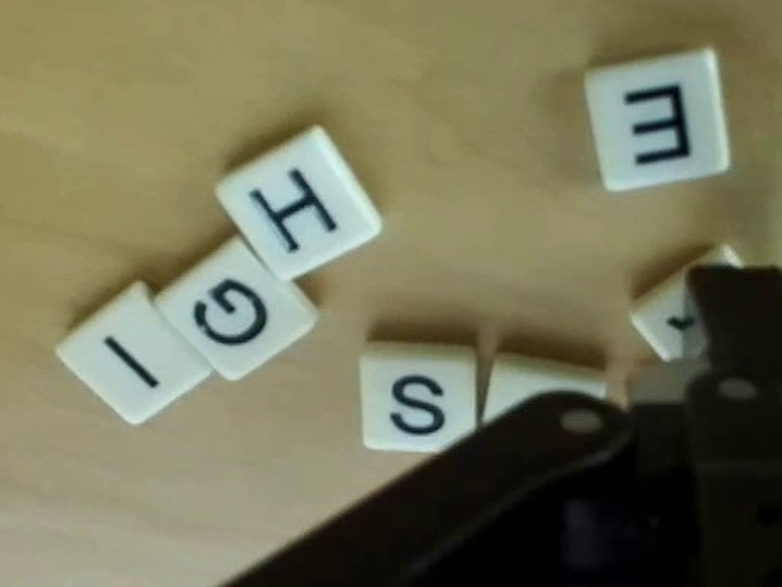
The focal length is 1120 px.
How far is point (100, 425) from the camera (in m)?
0.190
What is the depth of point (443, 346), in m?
0.180
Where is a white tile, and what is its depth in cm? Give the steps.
Pixel: (654, 100)
Edge pixels: (592, 133), (723, 109)
Apparent span = √((723 - 592)² + (133 - 109)²) = 133 px
Actual span ≈ 1.9 cm
Depth = focal length × actual span / apparent span = 1120 × 1.9 / 133 = 16.0 cm
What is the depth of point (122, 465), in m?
0.193
